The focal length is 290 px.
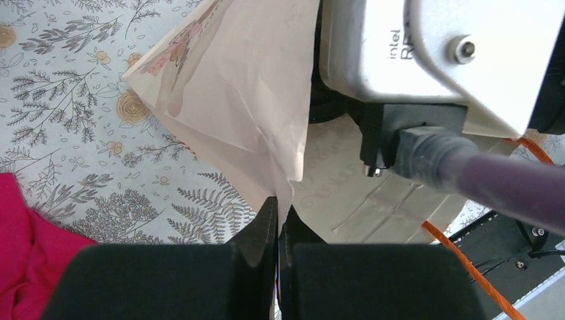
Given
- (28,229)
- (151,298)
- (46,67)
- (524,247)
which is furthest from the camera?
(524,247)

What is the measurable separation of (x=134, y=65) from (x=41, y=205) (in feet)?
0.62

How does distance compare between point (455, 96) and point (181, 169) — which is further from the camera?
point (181, 169)

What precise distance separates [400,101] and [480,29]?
0.066 ft

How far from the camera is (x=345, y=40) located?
6.3 centimetres

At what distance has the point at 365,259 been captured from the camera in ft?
0.11

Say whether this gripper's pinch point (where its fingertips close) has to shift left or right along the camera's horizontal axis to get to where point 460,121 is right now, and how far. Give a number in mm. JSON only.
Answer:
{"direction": "right", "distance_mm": 42}

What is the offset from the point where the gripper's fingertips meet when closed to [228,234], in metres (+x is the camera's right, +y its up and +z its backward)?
(-0.064, -0.067, -0.197)

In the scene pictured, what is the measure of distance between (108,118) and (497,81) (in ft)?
1.22

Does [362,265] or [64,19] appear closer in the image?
[362,265]

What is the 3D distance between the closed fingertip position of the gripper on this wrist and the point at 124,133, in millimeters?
267

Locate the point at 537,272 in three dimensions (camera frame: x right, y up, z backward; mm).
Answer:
(363, -156, -406)

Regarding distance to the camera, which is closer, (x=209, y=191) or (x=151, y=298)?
(x=151, y=298)

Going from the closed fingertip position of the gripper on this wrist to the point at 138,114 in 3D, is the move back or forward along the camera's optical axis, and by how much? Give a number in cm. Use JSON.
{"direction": "forward", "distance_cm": 18.8}

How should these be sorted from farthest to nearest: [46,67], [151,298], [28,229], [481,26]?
[46,67] > [28,229] > [481,26] > [151,298]

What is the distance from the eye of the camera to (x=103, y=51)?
33.6 centimetres

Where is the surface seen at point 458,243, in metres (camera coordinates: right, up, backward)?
(0.241, -0.111, -0.393)

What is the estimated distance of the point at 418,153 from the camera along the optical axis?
0.204ft

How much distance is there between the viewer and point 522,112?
0.210 feet

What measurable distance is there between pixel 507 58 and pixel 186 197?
33.1 centimetres

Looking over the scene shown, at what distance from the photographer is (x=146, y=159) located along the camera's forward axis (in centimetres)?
33.6

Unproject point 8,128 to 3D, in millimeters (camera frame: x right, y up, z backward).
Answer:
(-305, 39, -315)

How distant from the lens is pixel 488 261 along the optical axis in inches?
15.66

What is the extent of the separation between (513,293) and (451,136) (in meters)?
0.48

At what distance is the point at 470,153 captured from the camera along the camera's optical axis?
52 millimetres

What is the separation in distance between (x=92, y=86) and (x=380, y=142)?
14.63 inches

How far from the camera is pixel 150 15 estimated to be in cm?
34.8
